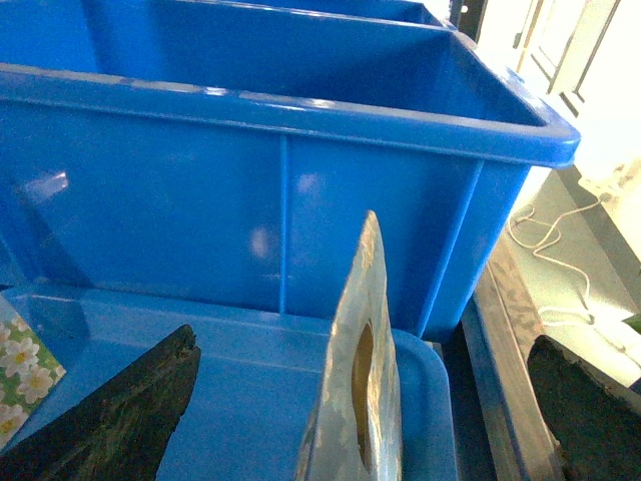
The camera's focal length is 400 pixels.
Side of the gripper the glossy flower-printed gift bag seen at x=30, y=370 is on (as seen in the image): left
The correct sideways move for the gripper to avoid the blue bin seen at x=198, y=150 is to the right.
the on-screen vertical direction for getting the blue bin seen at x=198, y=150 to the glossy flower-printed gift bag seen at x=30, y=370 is down
